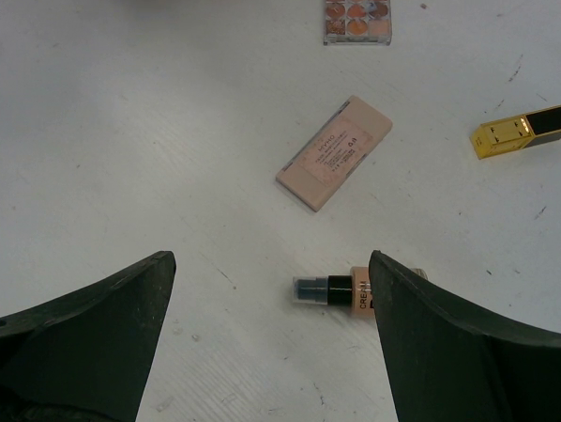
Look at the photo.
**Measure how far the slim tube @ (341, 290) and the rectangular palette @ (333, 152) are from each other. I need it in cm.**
Roughly 11.9 centimeters.

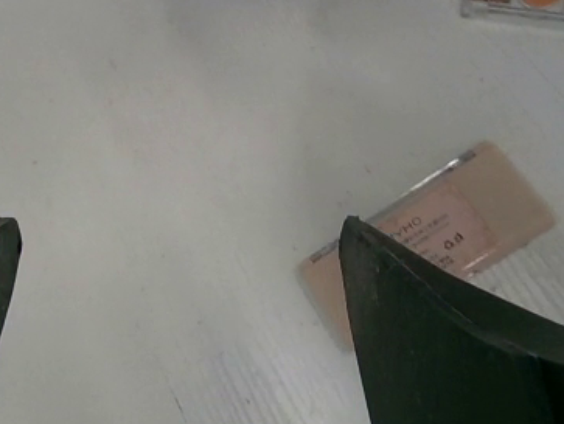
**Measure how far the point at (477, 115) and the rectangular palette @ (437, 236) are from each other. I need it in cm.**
Roughly 6.3 centimeters.

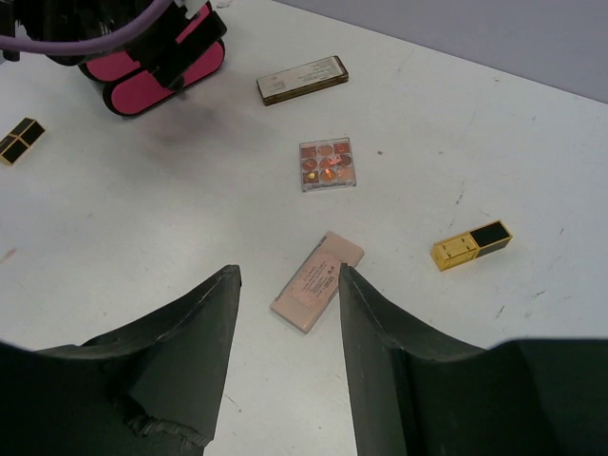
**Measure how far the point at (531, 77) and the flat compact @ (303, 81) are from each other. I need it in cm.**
Roughly 31.3 centimeters.

